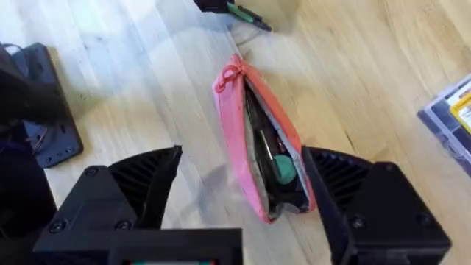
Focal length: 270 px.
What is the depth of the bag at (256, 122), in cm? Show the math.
Real span ≈ 20.8 cm
Opposite edges: (236, 54), (282, 207)
Span in the image = √((282 - 236)² + (207 - 54)²) = 160 px
Depth = focal length · real span / span in the image = 270 · 20.8 / 160 = 35.1 cm
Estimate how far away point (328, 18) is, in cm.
43.2
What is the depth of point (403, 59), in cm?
41.6
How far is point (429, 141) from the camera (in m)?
0.40
